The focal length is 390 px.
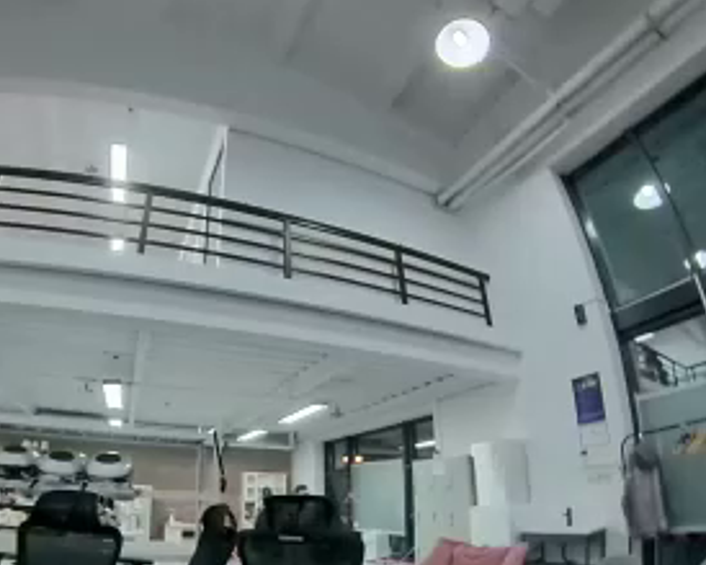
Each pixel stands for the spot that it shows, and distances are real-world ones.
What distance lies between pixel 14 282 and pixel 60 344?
1636 millimetres

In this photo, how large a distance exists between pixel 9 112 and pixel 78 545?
6.731m

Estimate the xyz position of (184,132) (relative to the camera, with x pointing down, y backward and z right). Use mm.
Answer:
(-2512, -5943, -2524)

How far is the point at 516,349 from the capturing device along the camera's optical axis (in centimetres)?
481.6

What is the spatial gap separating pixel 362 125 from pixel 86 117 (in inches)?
163.97

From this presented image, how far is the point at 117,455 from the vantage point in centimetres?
226.8

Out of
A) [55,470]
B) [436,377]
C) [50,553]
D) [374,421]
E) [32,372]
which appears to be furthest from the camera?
[374,421]

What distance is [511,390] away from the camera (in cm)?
479.7

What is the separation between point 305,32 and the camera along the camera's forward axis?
4.881 m

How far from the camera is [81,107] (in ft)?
16.751

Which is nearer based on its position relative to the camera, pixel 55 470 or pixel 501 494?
pixel 55 470

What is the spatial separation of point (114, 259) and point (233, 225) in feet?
4.254

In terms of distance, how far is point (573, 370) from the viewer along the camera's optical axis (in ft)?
13.889

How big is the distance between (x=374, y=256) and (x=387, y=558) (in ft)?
15.689

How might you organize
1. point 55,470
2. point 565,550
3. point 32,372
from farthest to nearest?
point 32,372 → point 565,550 → point 55,470

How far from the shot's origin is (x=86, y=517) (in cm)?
120.3

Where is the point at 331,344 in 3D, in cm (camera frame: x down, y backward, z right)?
(53.3, -345.7, -17.9)

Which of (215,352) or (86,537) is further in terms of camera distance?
(215,352)

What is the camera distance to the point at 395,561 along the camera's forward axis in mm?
5158

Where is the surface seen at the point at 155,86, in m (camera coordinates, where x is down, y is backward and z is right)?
(-2.322, -4.008, -2.023)

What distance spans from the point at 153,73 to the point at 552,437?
5975 mm

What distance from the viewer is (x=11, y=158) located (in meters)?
5.251

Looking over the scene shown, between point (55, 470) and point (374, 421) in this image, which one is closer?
point (55, 470)
